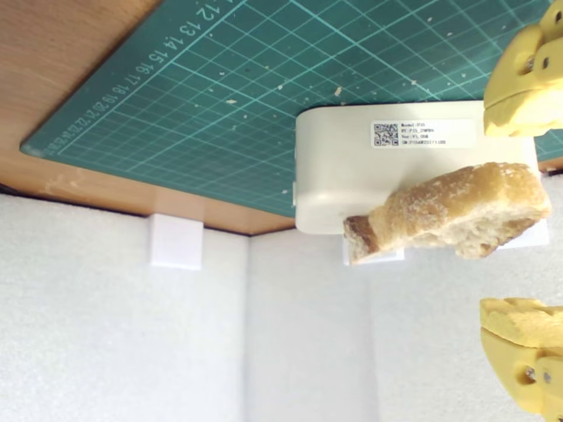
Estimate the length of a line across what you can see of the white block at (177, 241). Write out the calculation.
True span ≈ 7.3 cm
Edges: (149, 240), (202, 243)
Span in the image = √((202 - 149)² + (243 - 240)²) = 53 px
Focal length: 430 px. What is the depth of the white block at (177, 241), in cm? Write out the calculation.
Depth = focal length · true span / span in the image = 430 · 7.3 / 53 = 59.2 cm
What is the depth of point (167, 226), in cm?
56.0
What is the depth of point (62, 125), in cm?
31.3
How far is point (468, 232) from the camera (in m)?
0.251
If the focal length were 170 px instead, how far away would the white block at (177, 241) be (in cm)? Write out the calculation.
Depth = focal length · true span / span in the image = 170 · 7.3 / 53 = 23.4 cm
